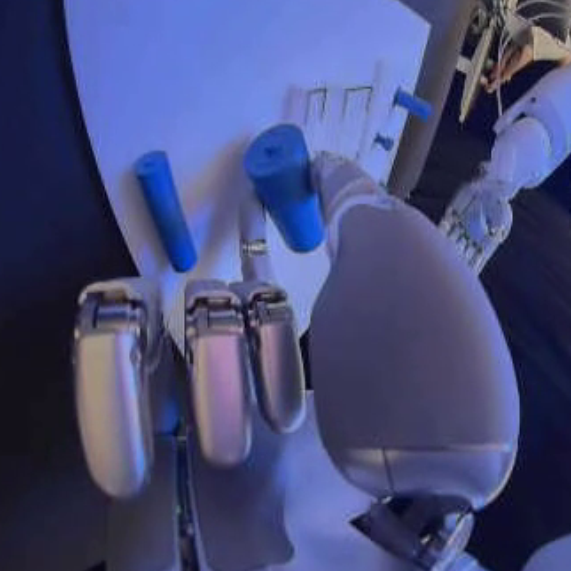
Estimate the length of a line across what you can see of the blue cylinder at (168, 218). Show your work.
Physical size ≈ 4.8 cm
Edge pixels: (147, 153), (185, 269)
Apparent size = √((185 - 147)² + (269 - 153)²) = 122 px
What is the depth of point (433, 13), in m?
0.248
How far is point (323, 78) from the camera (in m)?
0.152
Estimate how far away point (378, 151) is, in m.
0.288
